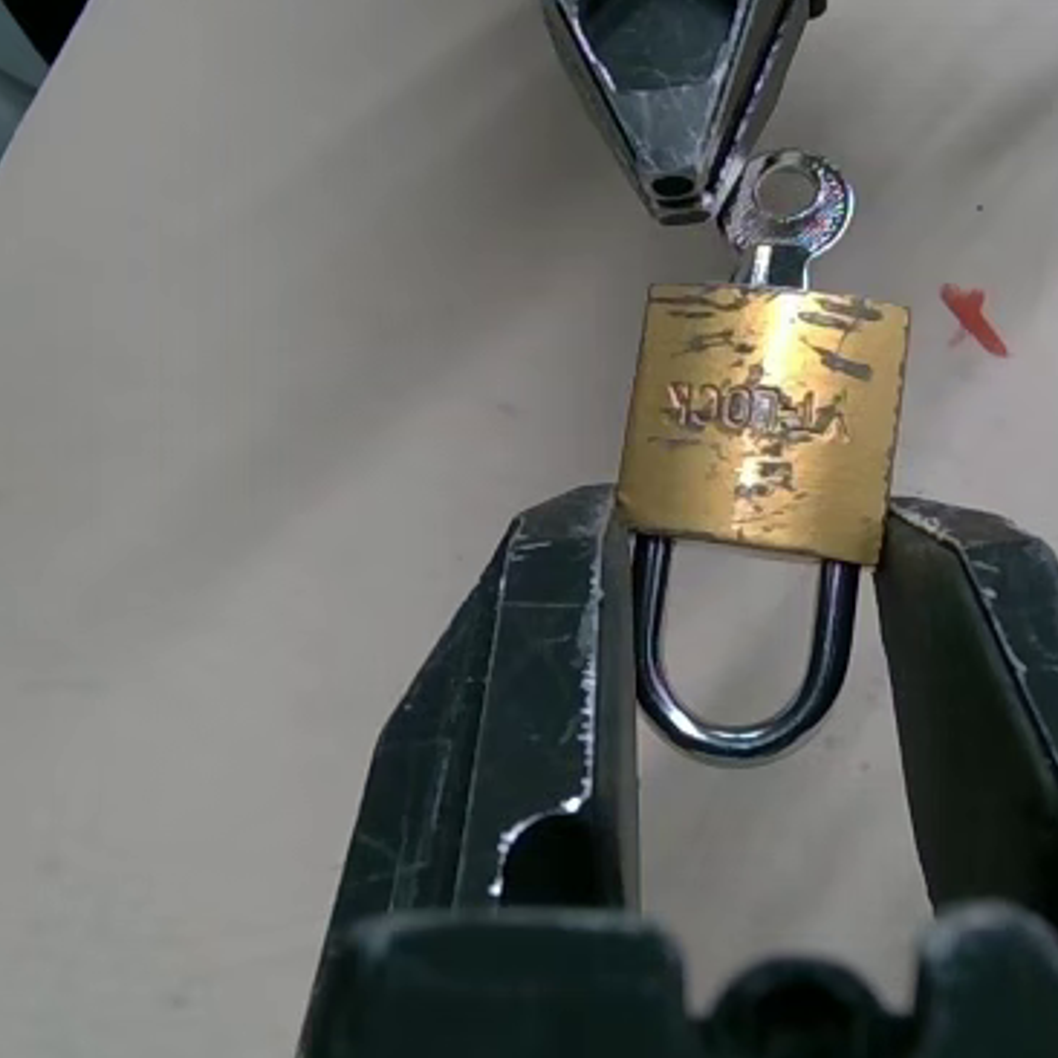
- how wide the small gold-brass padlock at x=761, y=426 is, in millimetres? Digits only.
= 25
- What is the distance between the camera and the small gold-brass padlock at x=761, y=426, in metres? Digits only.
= 0.103
